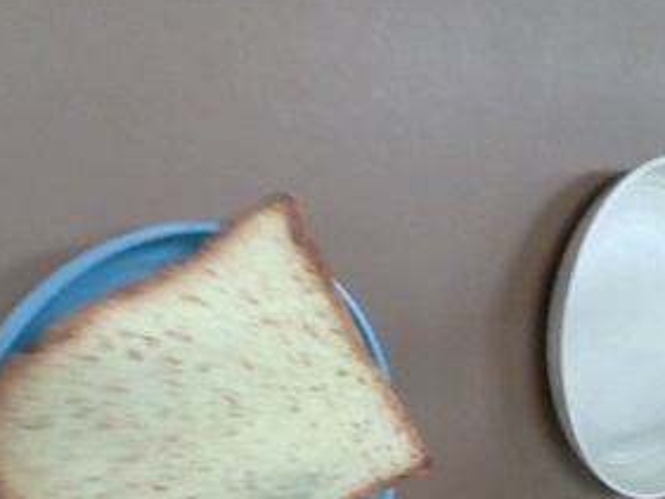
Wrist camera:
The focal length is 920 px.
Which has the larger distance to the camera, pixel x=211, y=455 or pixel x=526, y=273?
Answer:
Pixel x=526, y=273.
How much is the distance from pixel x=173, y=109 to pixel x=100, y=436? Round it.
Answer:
About 13 centimetres, straight-line.
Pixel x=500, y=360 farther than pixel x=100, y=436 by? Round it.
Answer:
Roughly 18 centimetres.
